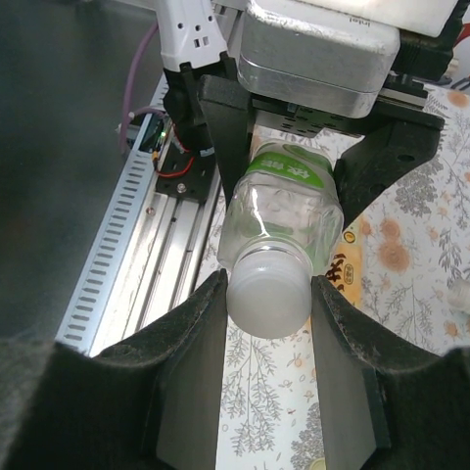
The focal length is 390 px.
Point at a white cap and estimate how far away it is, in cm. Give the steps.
Location: (269, 294)
Opposite edges: (268, 247), (268, 338)
Span in pixels = 338 - 247 = 91 px
Real span ≈ 3.4 cm
Depth = focal length * real span / span in pixels = 390 * 3.4 / 91 = 14.6 cm
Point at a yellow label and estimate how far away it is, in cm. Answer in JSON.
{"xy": [344, 273], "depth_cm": 44.4}
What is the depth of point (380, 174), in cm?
18.6
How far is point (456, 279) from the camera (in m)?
0.500
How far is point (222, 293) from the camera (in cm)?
12.7
